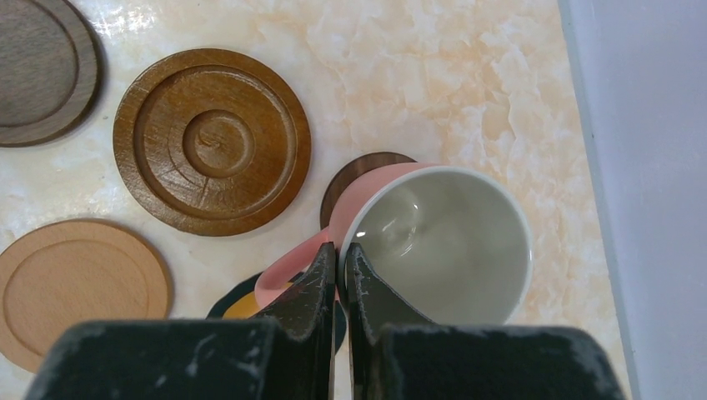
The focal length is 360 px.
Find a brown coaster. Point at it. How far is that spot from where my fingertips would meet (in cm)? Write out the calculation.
Where the fingertips would meet: at (344, 252), depth ≈ 14.9 cm
Brown coaster: at (212, 141), depth ≈ 21.4 cm
Forward = object depth - fingertip depth = 21.4 - 14.9 = 6.5 cm
Right of the fingertips ≈ -8.0 cm
Down from the fingertips ≈ -5.7 cm
Total distance = √(forward² + right² + down²) = √(6.5² + (-8.0)² + (-5.7)²) = 11.8 cm
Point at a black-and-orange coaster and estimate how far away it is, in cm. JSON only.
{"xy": [237, 306], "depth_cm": 22.8}
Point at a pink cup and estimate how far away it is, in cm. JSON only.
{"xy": [433, 218], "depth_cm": 18.7}
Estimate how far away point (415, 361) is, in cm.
3.1
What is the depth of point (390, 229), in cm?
19.8
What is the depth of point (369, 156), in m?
0.245
